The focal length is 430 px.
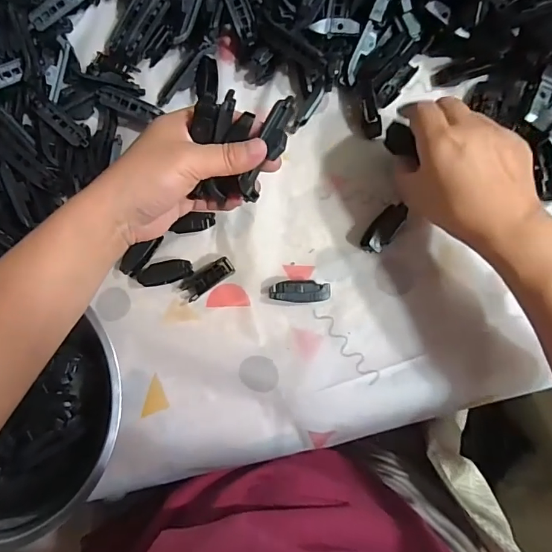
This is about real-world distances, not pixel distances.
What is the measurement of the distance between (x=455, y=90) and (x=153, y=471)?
428 mm

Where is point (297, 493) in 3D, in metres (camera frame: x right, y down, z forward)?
(0.012, 0.179, 0.389)

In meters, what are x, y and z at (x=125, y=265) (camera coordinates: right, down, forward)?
(-0.138, -0.009, 0.375)

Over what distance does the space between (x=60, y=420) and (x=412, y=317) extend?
1.007 ft

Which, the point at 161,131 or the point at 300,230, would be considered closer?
the point at 161,131

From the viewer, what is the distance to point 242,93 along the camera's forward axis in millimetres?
404

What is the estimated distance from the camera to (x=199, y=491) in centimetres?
39.1

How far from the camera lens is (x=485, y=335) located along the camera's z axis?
1.294ft

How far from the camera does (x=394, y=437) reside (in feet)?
1.530

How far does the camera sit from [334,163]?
397mm

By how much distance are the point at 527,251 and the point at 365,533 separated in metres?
0.244

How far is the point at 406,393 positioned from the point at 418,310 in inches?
2.68

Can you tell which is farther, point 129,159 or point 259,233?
point 259,233

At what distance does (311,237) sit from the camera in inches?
15.58

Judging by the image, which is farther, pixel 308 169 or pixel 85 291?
pixel 308 169

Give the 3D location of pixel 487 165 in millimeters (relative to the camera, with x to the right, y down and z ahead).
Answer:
(136, -75, 311)

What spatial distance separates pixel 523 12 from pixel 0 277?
1.429ft

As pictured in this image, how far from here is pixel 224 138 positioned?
0.905 feet

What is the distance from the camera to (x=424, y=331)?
39.2 cm

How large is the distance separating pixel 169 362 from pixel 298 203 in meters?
0.183

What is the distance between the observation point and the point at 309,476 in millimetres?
403
